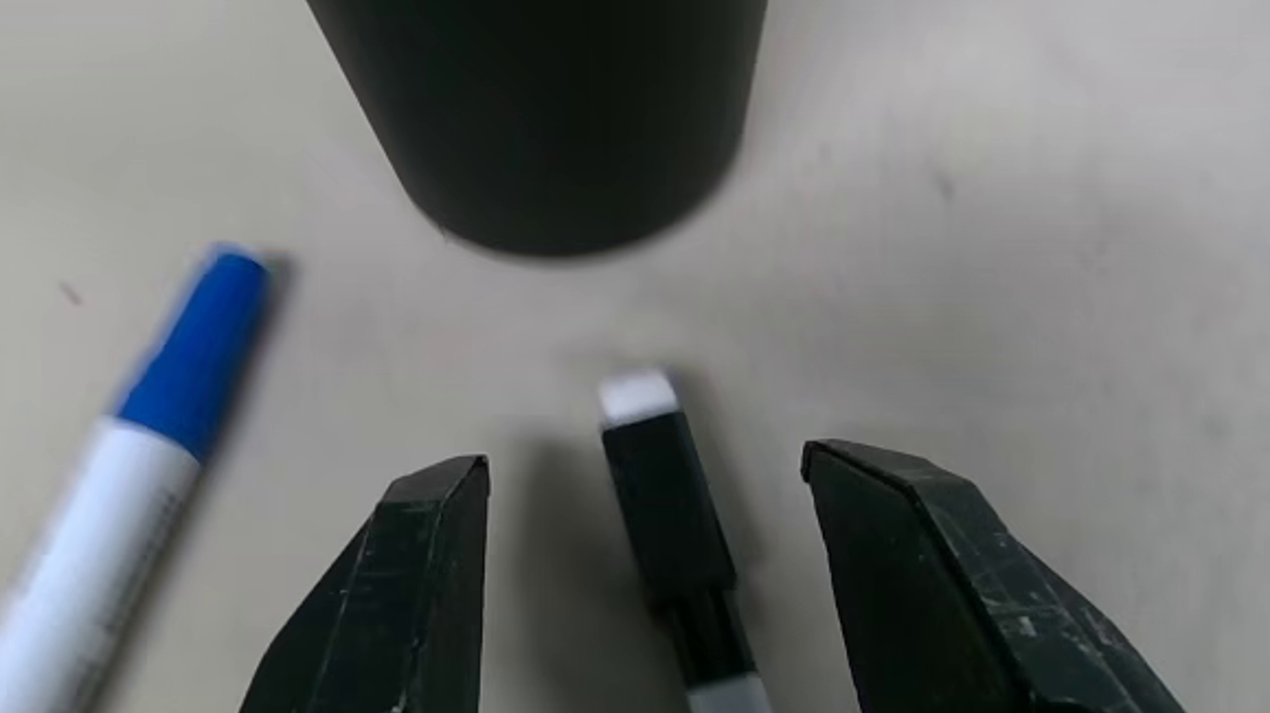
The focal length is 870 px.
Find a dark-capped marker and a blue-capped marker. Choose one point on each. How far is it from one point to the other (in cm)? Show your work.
Dark-capped marker: pixel (674, 558), depth ≈ 11.0 cm
Blue-capped marker: pixel (86, 580), depth ≈ 11.3 cm
Gap in the image plane ≈ 7.7 cm
Depth gap = 11.3 - 11.0 = 0.3 cm
Total distance = √(gap in the image plane² + depth gap²) = √(7.7² + 0.3²) = 7.7 cm
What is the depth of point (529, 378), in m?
0.131
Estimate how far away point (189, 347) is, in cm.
12.8
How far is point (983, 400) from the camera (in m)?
0.123
